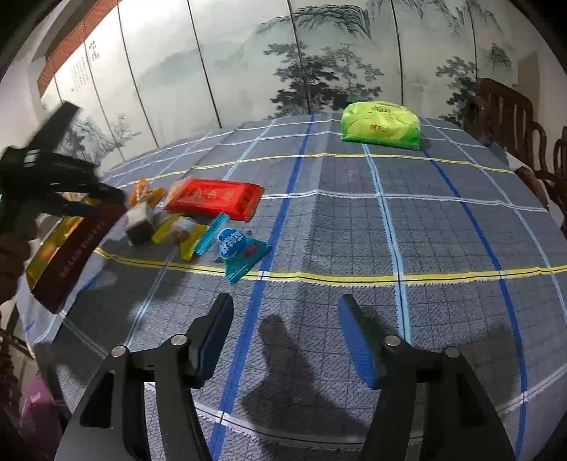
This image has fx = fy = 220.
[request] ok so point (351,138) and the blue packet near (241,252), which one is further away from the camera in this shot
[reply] Point (351,138)
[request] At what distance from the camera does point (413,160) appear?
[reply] 27.3 centimeters
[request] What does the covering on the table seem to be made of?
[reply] Woven fabric
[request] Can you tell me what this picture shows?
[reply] Robot grippers are at a table with a checked cloth and several colourful packets on it, in front of panels painted with a misty landscape.
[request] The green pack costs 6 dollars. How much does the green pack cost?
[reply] 6 dollars
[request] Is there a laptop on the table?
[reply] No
